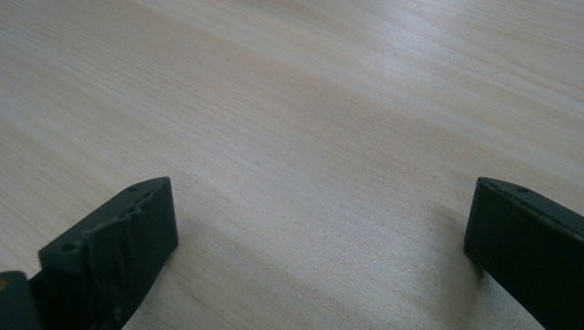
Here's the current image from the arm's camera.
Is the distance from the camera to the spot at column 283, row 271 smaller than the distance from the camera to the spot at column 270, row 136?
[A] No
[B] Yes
B
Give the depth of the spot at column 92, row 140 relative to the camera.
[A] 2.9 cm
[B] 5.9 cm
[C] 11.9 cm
C
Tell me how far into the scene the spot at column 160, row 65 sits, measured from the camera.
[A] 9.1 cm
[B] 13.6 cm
B
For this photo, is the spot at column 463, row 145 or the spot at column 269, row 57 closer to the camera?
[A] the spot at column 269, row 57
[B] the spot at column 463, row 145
B
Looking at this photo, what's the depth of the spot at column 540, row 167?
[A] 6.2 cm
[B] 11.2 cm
B
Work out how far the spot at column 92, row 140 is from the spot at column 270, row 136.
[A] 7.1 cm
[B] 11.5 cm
A
